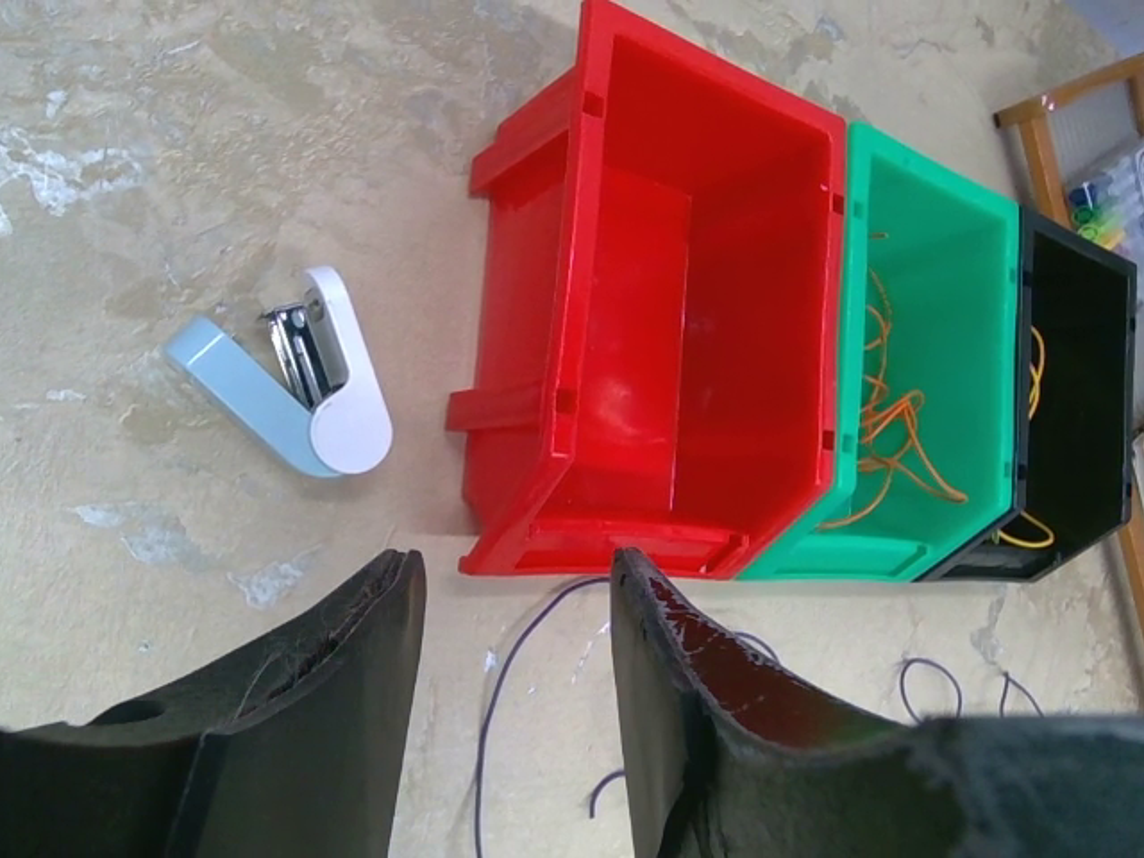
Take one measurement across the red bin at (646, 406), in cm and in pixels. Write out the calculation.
Physical size ≈ 12.9 cm
Edges: (485, 285), (835, 299)
Size in pixels = √((835 - 485)² + (299 - 285)²) = 350 px
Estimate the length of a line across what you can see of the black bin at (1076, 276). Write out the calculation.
Physical size ≈ 18.3 cm
Edges: (1017, 581), (1105, 251)
Size in pixels = √((1105 - 1017)² + (581 - 251)²) = 342 px
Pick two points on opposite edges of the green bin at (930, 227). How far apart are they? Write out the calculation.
Physical size ≈ 18.3 cm
Edges: (867, 580), (964, 179)
Size in pixels = √((964 - 867)² + (580 - 179)²) = 413 px
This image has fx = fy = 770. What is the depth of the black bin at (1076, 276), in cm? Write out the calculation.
Distance from the camera = focal length × physical size / size in pixels = 770 × 18.3 / 342 = 41.2 cm
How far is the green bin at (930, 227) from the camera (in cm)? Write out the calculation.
Distance from the camera = focal length × physical size / size in pixels = 770 × 18.3 / 413 = 34.1 cm
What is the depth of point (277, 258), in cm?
25.4
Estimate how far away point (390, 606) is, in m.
0.113
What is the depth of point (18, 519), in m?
0.215
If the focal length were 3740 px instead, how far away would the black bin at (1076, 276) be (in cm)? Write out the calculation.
Distance from the camera = focal length × physical size / size in pixels = 3740 × 18.3 / 342 = 200.1 cm
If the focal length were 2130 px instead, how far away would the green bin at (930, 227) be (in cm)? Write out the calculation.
Distance from the camera = focal length × physical size / size in pixels = 2130 × 18.3 / 413 = 94.4 cm
